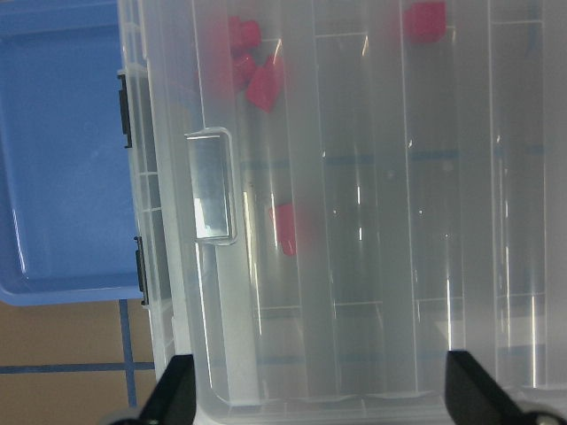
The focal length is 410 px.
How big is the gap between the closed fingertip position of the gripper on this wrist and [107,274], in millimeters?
391

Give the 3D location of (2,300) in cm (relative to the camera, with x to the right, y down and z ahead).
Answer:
(-31.5, 9.6, 45.5)

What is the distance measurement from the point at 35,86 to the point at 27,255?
19.5cm

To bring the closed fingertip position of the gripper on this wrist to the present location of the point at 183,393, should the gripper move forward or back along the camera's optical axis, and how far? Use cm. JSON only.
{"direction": "back", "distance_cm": 2.9}

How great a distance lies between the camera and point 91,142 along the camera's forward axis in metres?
0.465

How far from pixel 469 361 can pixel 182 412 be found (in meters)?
0.093

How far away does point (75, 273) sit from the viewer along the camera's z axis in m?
0.483

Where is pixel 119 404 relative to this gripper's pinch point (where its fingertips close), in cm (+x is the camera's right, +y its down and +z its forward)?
(-21.8, 17.7, 34.6)

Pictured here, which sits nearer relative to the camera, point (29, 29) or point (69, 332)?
point (29, 29)

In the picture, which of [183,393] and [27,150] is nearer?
[183,393]

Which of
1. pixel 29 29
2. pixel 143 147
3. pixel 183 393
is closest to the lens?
pixel 183 393

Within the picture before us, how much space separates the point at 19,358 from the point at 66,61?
35.9cm

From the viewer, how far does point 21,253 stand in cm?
48.1

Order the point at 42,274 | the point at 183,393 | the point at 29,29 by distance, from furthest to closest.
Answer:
the point at 42,274 → the point at 29,29 → the point at 183,393

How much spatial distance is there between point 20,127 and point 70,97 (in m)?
0.068

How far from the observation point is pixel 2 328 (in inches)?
19.54

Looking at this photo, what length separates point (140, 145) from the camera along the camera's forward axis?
28.1 cm

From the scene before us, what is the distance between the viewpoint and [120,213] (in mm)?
473

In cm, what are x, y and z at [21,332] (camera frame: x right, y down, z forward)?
(-32.0, 14.4, 49.7)

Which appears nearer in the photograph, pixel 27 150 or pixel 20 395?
pixel 27 150

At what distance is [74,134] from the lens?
1.524 ft

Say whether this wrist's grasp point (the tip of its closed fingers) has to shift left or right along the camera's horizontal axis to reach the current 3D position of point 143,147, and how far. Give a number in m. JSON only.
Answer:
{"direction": "left", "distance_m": 0.111}

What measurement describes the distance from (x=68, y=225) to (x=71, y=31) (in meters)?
0.216

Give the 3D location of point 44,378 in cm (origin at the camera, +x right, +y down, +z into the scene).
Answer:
(-29.7, 20.3, 50.4)

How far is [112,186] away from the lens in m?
0.469

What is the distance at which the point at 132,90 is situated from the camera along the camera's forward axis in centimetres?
27.7
